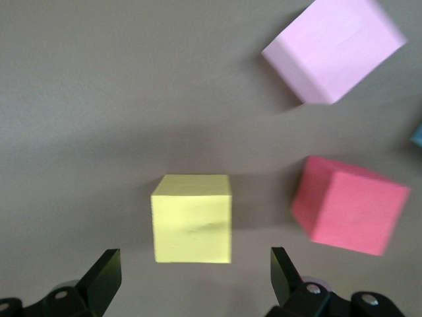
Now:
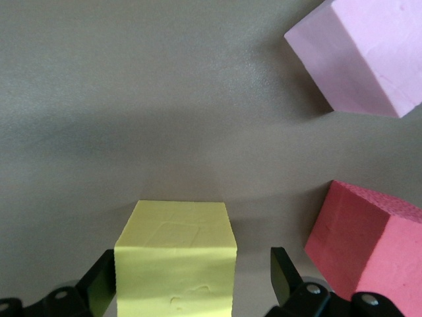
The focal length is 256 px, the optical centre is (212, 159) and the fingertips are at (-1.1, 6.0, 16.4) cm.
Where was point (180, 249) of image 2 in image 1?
[193, 197]
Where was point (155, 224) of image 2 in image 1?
[177, 186]
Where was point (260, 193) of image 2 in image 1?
[254, 167]
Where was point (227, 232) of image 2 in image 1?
[226, 188]
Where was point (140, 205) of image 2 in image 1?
[167, 177]
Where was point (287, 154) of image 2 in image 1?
[271, 138]
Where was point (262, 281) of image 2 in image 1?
[258, 236]
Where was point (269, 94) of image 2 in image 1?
[255, 93]
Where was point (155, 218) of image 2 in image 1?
[177, 183]
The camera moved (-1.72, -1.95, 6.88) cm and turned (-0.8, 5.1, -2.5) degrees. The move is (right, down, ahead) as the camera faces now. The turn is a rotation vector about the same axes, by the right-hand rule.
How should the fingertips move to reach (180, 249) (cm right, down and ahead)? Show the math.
Match in image 1: (193, 197)
Lens distortion: small
With the camera's turn undone = (193, 197) rotated by (0.8, -5.1, 2.5) degrees = (168, 192)
Disparity in y = 192 - 249 = -57 px
Pixels from centre = 192 - 159 = 33 px
Depth = (focal length · move down - pixels from centre · move ahead) / disparity = (256 · (-1.95) - 33 · 6.88) / (-57) = (-499.2 - 227.04) / (-57) = -726.24 / (-57) = 12.7 cm
Right of the camera = (x - centre x) · depth / focal length = (180 - 212) · 12.7 / 256 = -1.6 cm
Down from the camera = (y - centre y) · depth / focal length = (249 - 159) · 12.7 / 256 = 4.5 cm
From the fingertips = (right, down, depth) - fingertips = (-1.6, 4.5, 12.7) - (-1.1, 6.0, 16.4) = (-0.5, -1.5, -3.7) cm
Is that point where the fingertips would close? no
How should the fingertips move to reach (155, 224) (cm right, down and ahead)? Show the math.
Match in image 1: (177, 186)
Lens distortion: small
With the camera's turn undone = (177, 186) rotated by (0.8, -5.1, 2.5) degrees = (152, 181)
Disparity in y = 181 - 224 = -43 px
Pixels from centre = 181 - 159 = 22 px
Depth = (focal length · move down - pixels from centre · move ahead) / disparity = (256 · (-1.95) - 22 · 6.88) / (-43) = (-499.2 - 151.36) / (-43) = -650.56 / (-43) = 15.1 cm
Right of the camera = (x - centre x) · depth / focal length = (155 - 212) · 15.1 / 256 = -3.4 cm
Down from the camera = (y - centre y) · depth / focal length = (224 - 159) · 15.1 / 256 = 3.8 cm
From the fingertips = (right, down, depth) - fingertips = (-3.4, 3.8, 15.1) - (-1.1, 6.0, 16.4) = (-2.3, -2.2, -1.3) cm
Is that point where the fingertips would close? no
